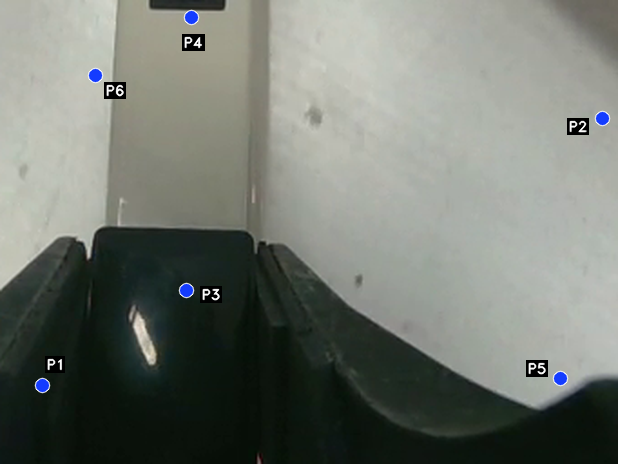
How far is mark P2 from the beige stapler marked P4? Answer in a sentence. The distance from mark P2 to the beige stapler marked P4 is 10.3 cm.
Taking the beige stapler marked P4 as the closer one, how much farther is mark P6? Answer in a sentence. The offset in depth of mark P6 relative to the beige stapler marked P4 is 3.7 cm.
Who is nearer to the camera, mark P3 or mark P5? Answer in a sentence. Weighing mark P3 against mark P5 for camera distance, the nearer is mark P3.
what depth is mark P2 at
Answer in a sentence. The distance between the lens and mark P2 is 19.2 cm.
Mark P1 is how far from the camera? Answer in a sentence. Looking through the camera, mark P1 is about 9.8 cm away.
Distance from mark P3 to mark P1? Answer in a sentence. The distance separating mark P1 and mark P3 is roughly 3.5 cm.
